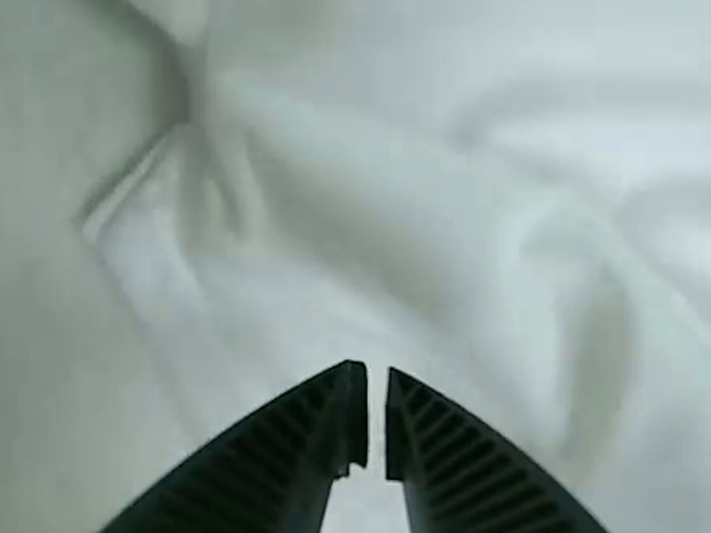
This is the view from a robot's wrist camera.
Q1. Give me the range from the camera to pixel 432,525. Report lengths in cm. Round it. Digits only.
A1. 9

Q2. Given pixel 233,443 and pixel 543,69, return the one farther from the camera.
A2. pixel 543,69

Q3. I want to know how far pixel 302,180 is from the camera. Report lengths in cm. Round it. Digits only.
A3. 16

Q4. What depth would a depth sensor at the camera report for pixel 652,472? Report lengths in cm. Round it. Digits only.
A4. 17

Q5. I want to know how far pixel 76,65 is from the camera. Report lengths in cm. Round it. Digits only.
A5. 15

